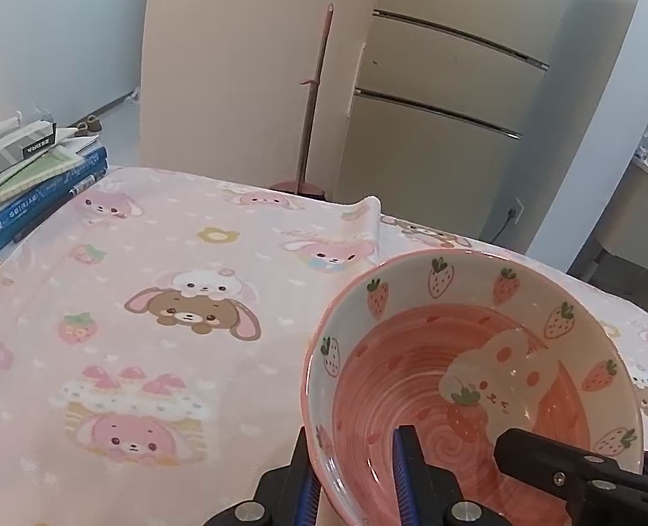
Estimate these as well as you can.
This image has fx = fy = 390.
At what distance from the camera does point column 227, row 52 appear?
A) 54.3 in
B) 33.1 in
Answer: A
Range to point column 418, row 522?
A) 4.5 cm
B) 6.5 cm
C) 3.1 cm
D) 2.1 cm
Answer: B
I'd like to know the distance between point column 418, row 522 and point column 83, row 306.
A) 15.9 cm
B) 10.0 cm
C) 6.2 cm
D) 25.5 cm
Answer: D
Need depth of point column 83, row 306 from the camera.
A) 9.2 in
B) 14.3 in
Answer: A
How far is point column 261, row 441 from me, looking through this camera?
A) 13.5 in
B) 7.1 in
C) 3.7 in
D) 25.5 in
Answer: B
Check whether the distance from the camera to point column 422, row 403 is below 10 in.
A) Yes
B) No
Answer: A
